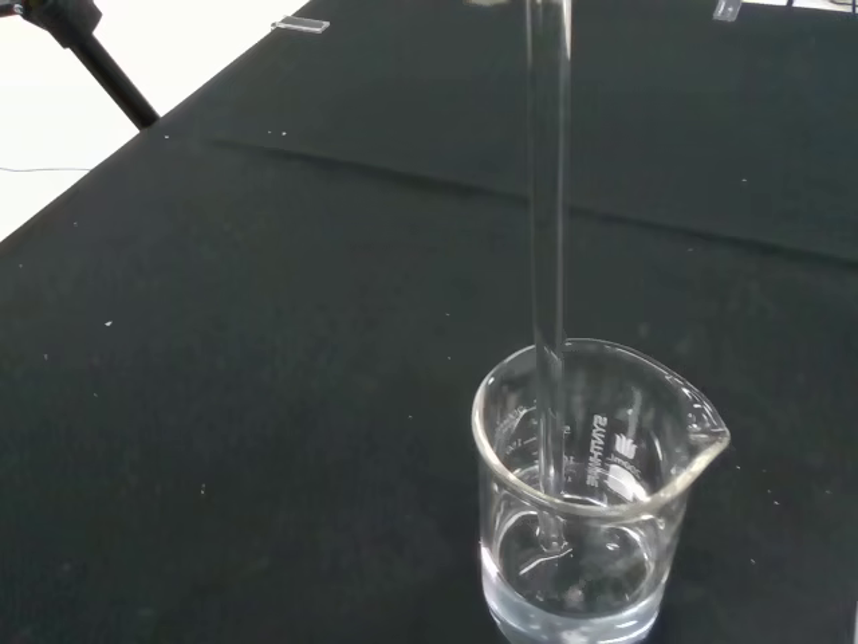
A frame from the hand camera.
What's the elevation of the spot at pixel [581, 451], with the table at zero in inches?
1.8 inches
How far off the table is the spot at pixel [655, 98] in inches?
0.0 inches
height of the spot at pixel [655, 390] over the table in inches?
3.4 inches
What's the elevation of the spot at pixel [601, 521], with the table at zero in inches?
3.8 inches
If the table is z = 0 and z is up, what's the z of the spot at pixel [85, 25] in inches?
2.5 inches
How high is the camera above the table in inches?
11.3 inches
